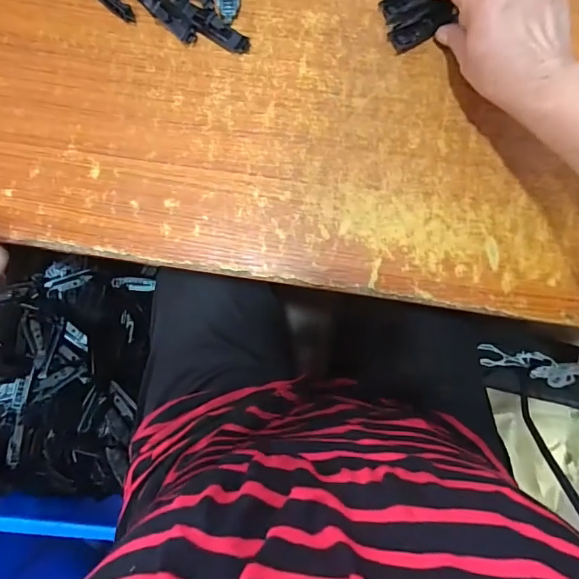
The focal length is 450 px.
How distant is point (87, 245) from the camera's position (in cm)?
38.4

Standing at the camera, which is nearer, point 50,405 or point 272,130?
point 272,130

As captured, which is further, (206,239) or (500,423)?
(500,423)

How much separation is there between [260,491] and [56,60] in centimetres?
39.7

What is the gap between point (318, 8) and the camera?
0.399 m

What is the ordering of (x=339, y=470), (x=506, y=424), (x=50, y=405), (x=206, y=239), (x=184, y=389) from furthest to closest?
(x=506, y=424)
(x=50, y=405)
(x=184, y=389)
(x=206, y=239)
(x=339, y=470)

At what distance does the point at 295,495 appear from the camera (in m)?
0.273

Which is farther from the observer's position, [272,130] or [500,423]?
[500,423]

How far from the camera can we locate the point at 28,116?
0.387 m

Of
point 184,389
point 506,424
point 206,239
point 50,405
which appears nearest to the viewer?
point 206,239

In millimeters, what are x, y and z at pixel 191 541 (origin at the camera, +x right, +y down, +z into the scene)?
(-51, 128, 248)

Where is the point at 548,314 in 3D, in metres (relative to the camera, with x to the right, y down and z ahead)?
(0.217, 0.018, 0.398)

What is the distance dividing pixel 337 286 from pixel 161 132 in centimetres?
20.8

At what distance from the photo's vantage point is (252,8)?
39.5cm

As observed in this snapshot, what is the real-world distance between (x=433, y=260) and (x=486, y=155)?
107 millimetres

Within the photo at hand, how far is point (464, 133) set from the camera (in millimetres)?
400

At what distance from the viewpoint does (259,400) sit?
47.0 cm

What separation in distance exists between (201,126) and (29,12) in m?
0.198

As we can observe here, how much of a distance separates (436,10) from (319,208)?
214 mm

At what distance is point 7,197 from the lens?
1.245ft

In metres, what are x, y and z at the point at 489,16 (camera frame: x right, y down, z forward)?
(0.147, -0.202, 0.321)

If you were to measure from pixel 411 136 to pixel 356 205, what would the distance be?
0.081m

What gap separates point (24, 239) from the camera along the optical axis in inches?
14.90
